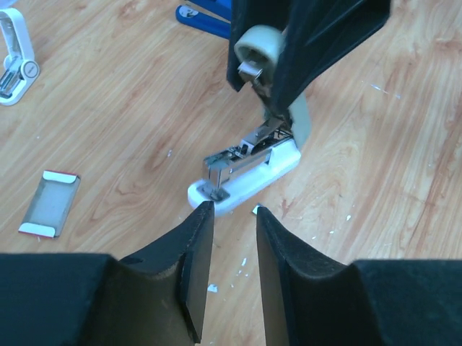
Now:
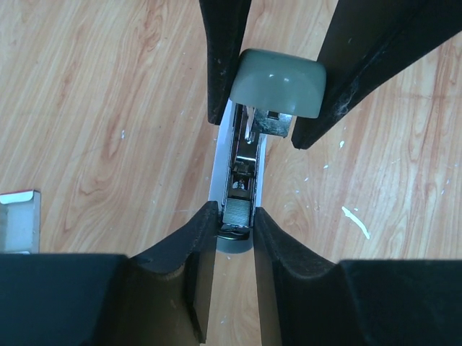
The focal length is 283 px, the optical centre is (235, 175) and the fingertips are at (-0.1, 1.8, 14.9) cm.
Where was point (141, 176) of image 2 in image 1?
[175, 193]
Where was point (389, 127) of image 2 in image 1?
[388, 216]
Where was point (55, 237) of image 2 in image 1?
[81, 223]
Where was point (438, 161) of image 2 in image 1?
[421, 254]
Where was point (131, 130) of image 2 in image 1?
[177, 152]
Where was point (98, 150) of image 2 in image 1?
[144, 159]
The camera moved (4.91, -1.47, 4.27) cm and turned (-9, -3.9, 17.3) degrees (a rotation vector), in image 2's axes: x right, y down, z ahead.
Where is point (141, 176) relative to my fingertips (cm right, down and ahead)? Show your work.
Match in image 1: (175, 193)
Lens distortion: small
Without the rotation = (175, 193) rotated by (9, 3.9, -17.3) degrees = (196, 163)
Parallax in x = 196 − 141 = 55 px
Pixels from centre = 196 − 235 = -39 px
Depth = (focal length × move right − pixels from centre × move ahead) ÷ parallax = (283 × 4.91 − (-39) × 4.27) ÷ 55 = (1389.53 − (-166.53)) ÷ 55 = 1556.06 ÷ 55 = 28.3 cm
Right of the camera = (x − centre x) × depth ÷ focal length = (141 − 235) × 28.3 ÷ 283 = -9.4 cm
Down from the camera = (y − centre y) × depth ÷ focal length = (176 − 175) × 28.3 ÷ 283 = 0.1 cm
Offset = (right, down, depth) − fingertips = (-9.4, 0.1, 28.3) − (-0.1, 1.8, 14.9) = (-9.3, -1.7, 13.4) cm
Between the fingers? no
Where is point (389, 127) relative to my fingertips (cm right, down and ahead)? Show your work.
Match in image 1: (388, 216)
Lens distortion: small
Without the rotation = (388, 216) rotated by (9, 3.9, -17.3) degrees = (413, 120)
Parallax in x = 413 − 389 = 24 px
Pixels from centre = 413 − 235 = 178 px
Depth = (focal length × move right − pixels from centre × move ahead) ÷ parallax = (283 × 4.91 − 178 × 4.27) ÷ 24 = (1389.53 − 760.06) ÷ 24 = 629.47 ÷ 24 = 26.2 cm
Right of the camera ≈ 14.4 cm
Down from the camera ≈ -4.5 cm
Offset = (right, down, depth) − fingertips = (14.4, -4.5, 26.2) − (-0.1, 1.8, 14.9) = (14.5, -6.3, 11.3) cm
Between the fingers? no
